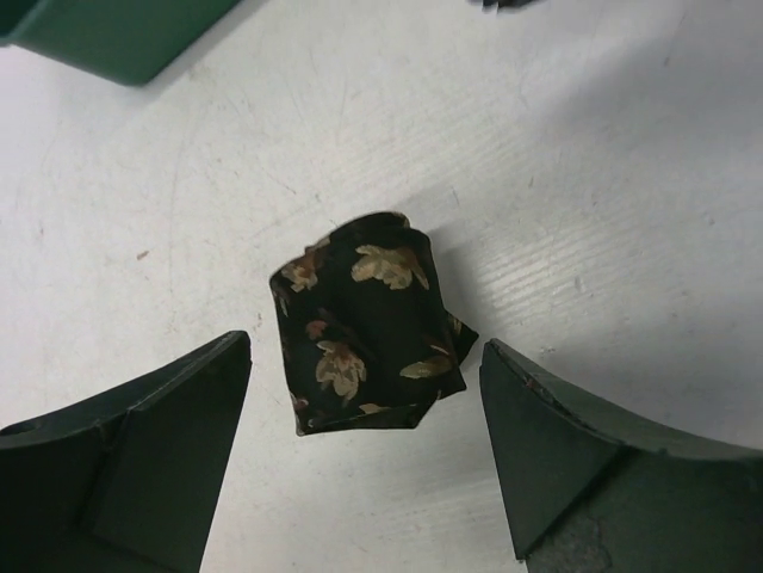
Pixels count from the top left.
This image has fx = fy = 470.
From the end effector fingertips to the dark green tray at (123, 41) it is 11 inches.
